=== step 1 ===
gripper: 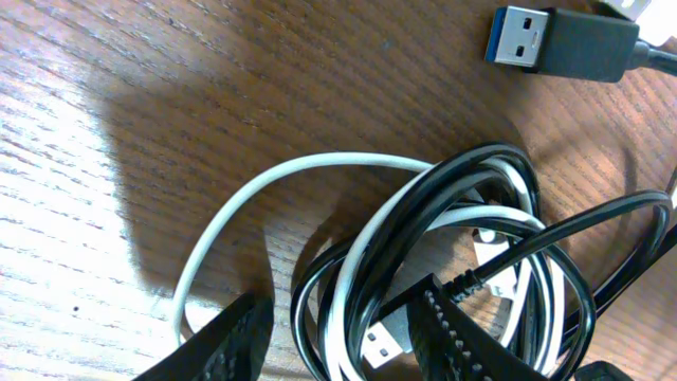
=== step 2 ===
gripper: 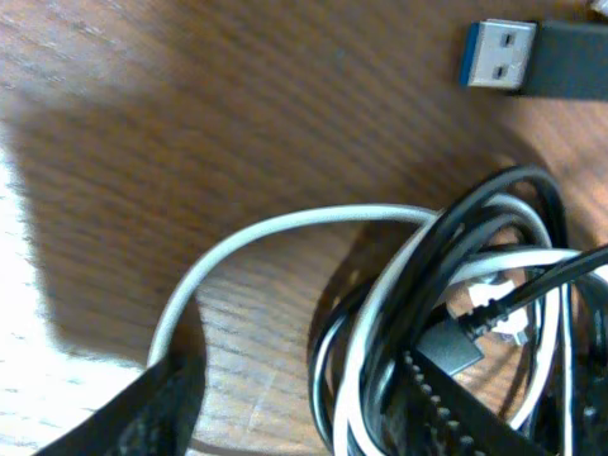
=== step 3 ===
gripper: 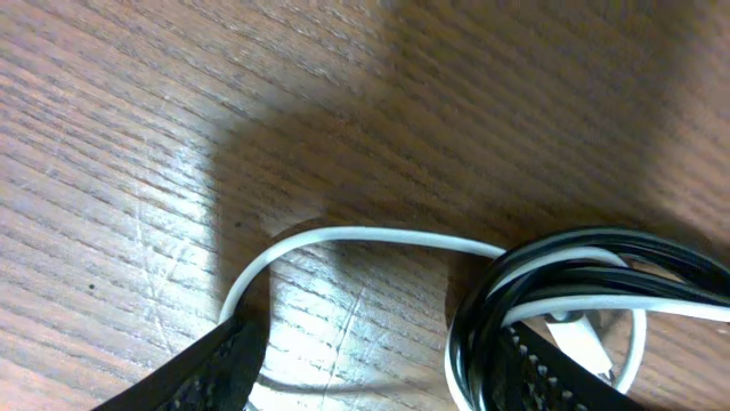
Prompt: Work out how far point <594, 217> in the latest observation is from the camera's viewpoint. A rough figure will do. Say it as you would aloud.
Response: Nine centimetres

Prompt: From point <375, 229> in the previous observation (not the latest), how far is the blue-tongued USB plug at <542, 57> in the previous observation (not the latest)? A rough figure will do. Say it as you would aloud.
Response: Five centimetres

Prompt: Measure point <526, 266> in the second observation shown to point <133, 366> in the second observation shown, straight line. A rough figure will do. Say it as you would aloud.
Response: Nine centimetres

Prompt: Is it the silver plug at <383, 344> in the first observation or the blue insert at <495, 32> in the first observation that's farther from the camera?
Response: The silver plug

